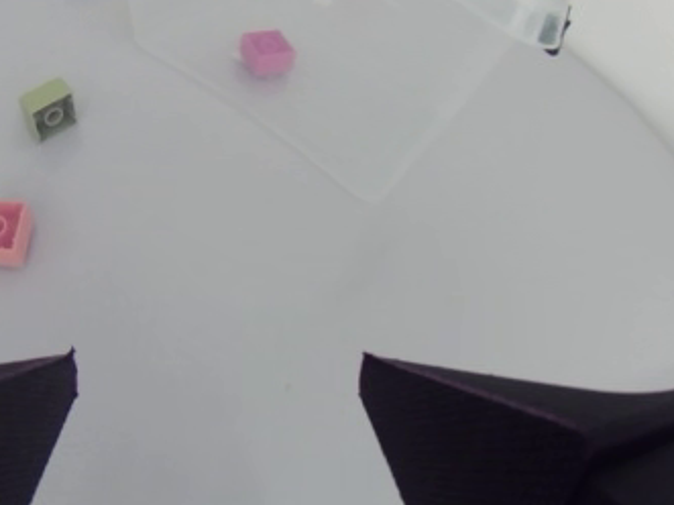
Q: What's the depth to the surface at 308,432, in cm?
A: 23 centimeters
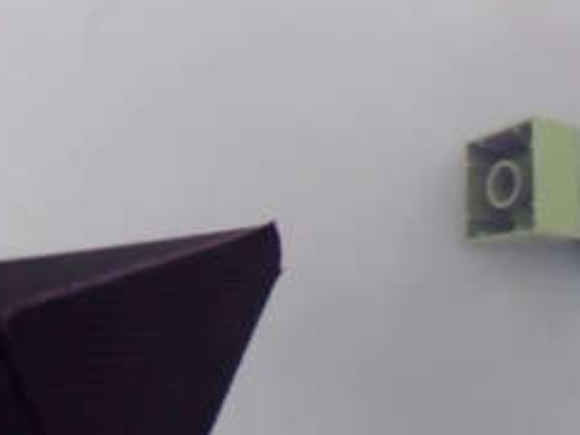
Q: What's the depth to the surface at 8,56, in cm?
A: 22 centimeters
